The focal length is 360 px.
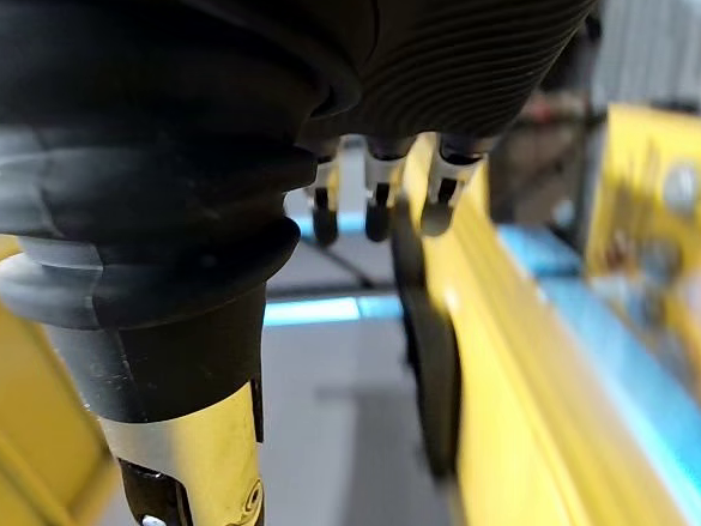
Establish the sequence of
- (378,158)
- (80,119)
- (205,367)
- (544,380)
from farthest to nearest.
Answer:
(544,380)
(378,158)
(205,367)
(80,119)

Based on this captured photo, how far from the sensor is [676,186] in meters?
0.702

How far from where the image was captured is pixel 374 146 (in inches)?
4.66

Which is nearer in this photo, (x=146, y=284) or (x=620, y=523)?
(x=146, y=284)

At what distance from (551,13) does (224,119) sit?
0.059 meters

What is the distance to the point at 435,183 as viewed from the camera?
5.85 inches

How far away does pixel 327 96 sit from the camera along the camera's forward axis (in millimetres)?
67

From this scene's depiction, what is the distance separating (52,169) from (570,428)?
0.834 ft

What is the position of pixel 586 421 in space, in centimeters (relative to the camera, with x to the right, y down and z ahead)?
(13.5, 9.1, 21.1)

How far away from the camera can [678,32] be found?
0.895 metres

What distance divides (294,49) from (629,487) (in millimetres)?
234

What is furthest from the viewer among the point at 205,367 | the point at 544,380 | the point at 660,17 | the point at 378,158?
the point at 660,17

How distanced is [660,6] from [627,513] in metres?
1.265

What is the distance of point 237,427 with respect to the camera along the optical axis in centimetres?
7.7

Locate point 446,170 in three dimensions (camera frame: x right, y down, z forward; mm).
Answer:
(36, -35, 139)

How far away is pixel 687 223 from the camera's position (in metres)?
0.680

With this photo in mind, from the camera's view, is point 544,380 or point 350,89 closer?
point 350,89

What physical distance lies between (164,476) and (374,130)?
0.095 meters

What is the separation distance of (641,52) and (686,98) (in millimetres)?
215

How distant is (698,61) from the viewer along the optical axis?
858 mm

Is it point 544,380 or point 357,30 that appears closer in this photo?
point 357,30

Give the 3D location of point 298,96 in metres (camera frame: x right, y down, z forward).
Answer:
(-0.008, -0.027, 0.059)

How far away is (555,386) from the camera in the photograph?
9.36 inches
